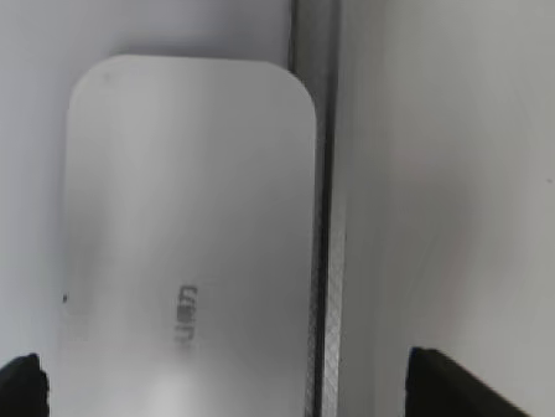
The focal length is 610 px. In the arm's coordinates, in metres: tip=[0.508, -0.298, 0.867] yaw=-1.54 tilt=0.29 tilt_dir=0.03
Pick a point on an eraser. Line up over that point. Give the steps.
Eraser: at (185, 313)
Going straight down, the gripper lands at: (222, 350)
Offset right in the image ≈ -0.009 m
Offset up in the image ≈ 0.009 m
Image right, in the arm's axes = (cos(yaw), sin(yaw)) = (cos(-1.54), sin(-1.54)) = (0.031, -1.000)
Image up, in the arm's axes = (-sin(yaw), cos(yaw)) = (1.000, 0.031)
Move = offset right × image right + offset up × image up = -0.009 × (0.031, -1.000) + 0.009 × (1.000, 0.031) = (0.009, 0.009) m
Target = tip + move = (0.508, -0.298) + (0.009, 0.009) = (0.517, -0.289) m
Distance to move = √(0.009² + 0.009²) = 0.013 m
Lined up before the move (within 0.02 m)? 0.013 < 0.02, so yes
